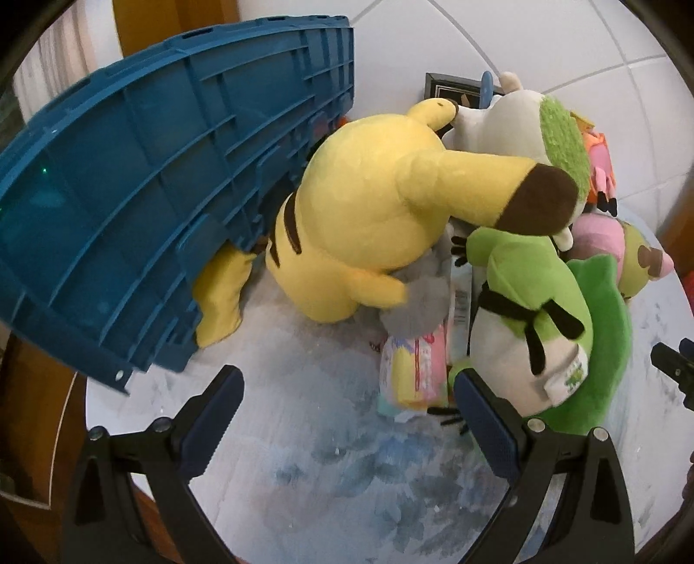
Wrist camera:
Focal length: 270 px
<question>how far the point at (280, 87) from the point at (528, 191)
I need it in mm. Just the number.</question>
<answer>260</answer>
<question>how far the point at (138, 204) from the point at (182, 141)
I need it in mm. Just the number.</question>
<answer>56</answer>
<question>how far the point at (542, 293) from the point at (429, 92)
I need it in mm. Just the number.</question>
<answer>514</answer>
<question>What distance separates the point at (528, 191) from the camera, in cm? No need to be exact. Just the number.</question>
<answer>9</answer>
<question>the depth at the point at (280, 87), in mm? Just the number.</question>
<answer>214</answer>
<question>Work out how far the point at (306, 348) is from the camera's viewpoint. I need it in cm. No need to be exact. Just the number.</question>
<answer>29</answer>
